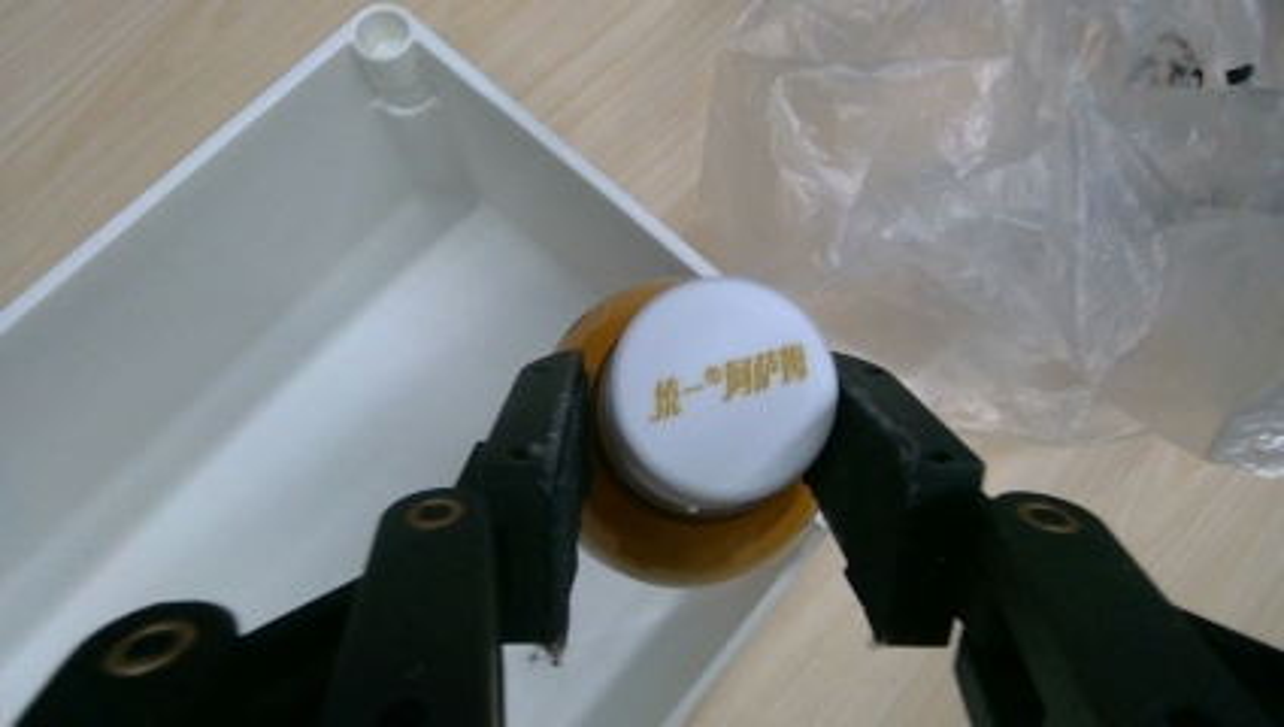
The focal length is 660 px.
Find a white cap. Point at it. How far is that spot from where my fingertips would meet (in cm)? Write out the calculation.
Where the fingertips would meet: pixel (698, 407), depth ≈ 11.4 cm
White cap: pixel (719, 386), depth ≈ 8.7 cm
Ahead = object depth - fingertip depth = 8.7 - 11.4 = -2.7 cm
Right of the fingertips ≈ 0.1 cm
Down from the fingertips ≈ -0.5 cm
Distance = sqrt(ahead^2 + right^2 + down^2) = sqrt((-2.7)^2 + 0.1^2 + (-0.5)^2) = 2.7 cm
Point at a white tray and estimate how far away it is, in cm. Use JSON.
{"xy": [271, 346], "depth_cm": 24.7}
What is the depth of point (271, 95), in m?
0.184
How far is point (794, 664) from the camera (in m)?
0.235
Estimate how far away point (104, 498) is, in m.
0.234
